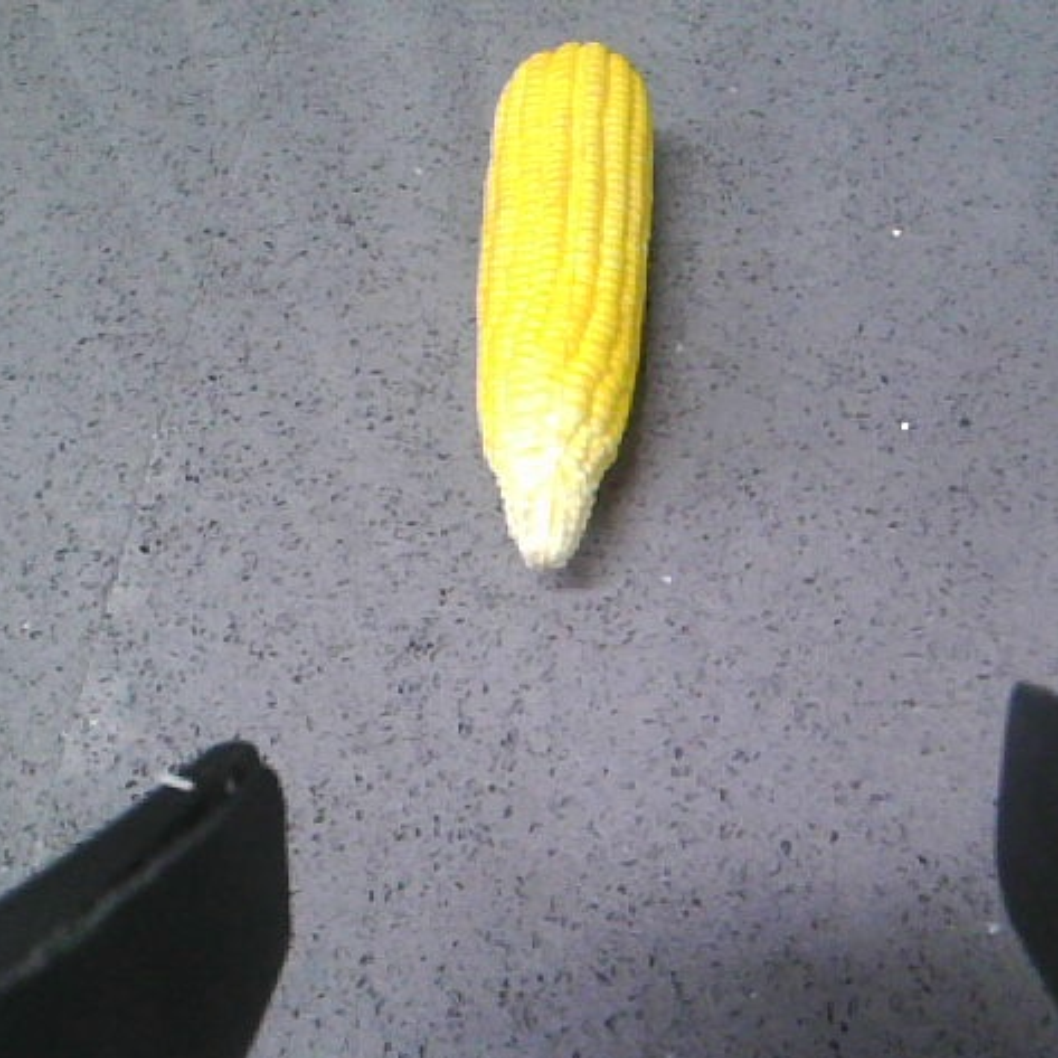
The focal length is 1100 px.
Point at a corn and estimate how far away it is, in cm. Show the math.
Position in the image: (573, 144)
Edges: (479, 298), (642, 311)
Apparent size = sqrt((642 - 479)^2 + (311 - 298)^2) = 164 px
Real size ≈ 4.5 cm
Distance = focal length * real size / apparent size = 1100 * 4.5 / 164 = 30.2 cm
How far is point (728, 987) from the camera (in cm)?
24.1
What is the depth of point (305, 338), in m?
0.345
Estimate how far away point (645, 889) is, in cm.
25.2
